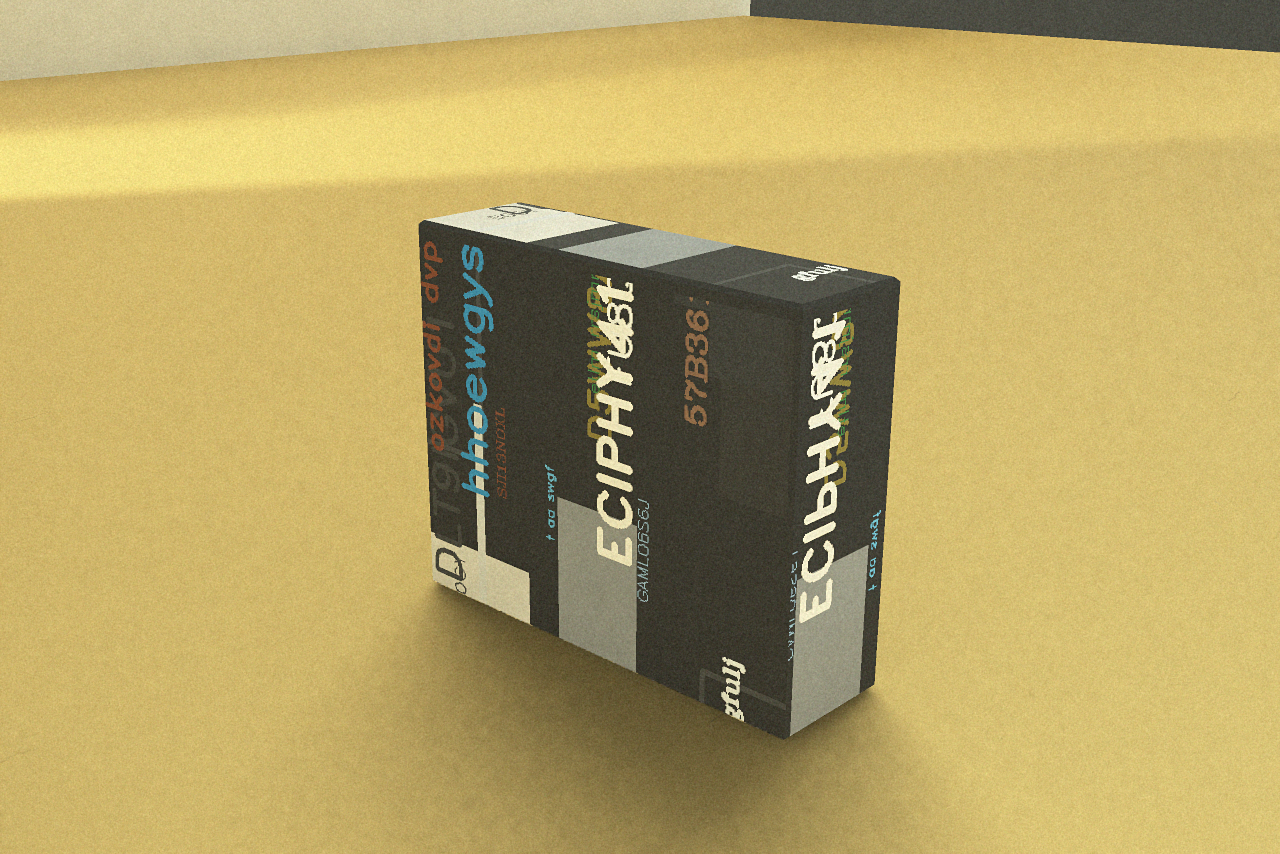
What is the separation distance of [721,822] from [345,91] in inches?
36.37

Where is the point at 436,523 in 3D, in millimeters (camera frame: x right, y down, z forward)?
(-41, 19, 310)

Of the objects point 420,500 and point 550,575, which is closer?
point 550,575

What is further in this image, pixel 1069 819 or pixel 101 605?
pixel 101 605

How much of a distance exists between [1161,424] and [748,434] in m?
0.208

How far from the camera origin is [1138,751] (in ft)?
0.839

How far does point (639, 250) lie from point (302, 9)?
1.132m

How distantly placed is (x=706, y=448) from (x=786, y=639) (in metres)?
0.034

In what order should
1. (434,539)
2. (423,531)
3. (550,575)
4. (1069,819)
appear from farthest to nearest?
(423,531), (434,539), (550,575), (1069,819)

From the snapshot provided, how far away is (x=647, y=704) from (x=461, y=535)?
0.190ft

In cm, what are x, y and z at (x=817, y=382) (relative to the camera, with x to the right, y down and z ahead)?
(2.8, -0.7, 24.0)

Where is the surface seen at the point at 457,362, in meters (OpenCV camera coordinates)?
(-0.035, -0.012, 0.293)

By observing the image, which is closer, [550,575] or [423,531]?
[550,575]

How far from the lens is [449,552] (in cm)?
30.9

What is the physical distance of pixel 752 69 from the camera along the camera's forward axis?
1.235m

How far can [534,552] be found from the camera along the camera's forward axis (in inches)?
11.44

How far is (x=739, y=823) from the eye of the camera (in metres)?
0.235

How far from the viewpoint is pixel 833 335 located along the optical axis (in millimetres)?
240

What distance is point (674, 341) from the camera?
0.828 feet

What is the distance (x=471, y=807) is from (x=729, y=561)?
5.8 centimetres

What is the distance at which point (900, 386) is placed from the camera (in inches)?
17.48

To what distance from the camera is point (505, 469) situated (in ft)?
0.953

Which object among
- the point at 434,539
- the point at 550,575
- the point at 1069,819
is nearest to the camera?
the point at 1069,819
